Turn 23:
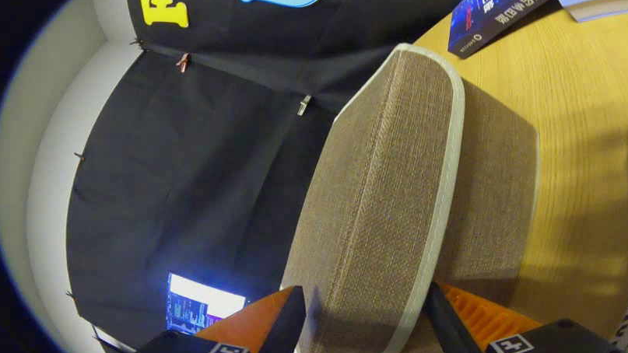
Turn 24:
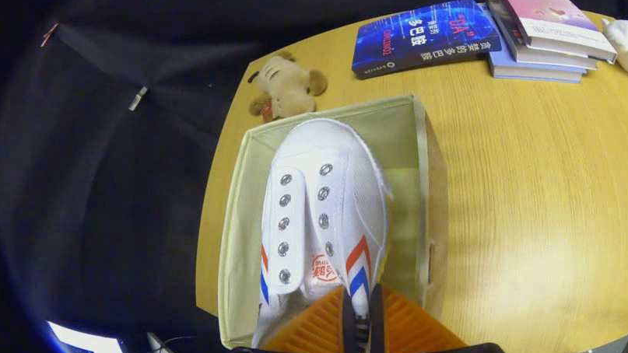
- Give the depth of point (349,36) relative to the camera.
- 534 mm
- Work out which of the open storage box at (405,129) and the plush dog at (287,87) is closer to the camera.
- the open storage box
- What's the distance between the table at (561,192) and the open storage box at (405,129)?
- 233 mm
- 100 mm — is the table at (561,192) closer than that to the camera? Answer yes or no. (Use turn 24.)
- no
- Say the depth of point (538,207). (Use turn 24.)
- 222 mm
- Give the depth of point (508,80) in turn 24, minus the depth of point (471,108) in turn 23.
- 128 mm
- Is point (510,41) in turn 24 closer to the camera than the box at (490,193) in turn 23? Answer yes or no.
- no
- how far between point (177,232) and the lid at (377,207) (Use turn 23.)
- 1090 mm
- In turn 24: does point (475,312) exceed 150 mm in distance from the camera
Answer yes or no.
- yes
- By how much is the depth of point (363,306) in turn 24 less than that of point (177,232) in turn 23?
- 863 mm
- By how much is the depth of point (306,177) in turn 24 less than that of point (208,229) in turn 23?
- 844 mm
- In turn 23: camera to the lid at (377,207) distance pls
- 126 mm
